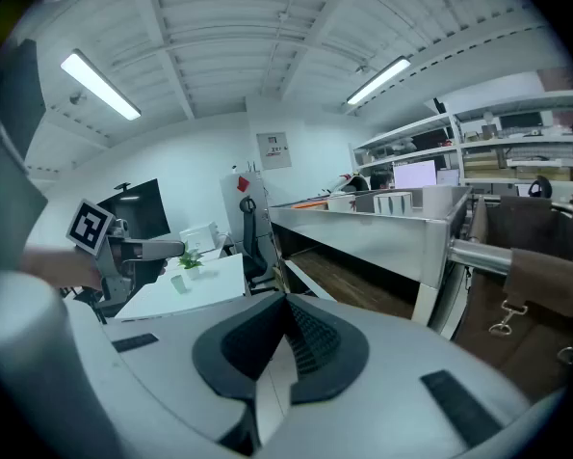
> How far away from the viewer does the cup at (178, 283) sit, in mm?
664 mm
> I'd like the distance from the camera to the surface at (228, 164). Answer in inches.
80.3 in
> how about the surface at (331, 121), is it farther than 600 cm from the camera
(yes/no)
No
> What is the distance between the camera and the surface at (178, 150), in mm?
1762 mm
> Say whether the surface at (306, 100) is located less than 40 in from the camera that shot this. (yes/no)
No
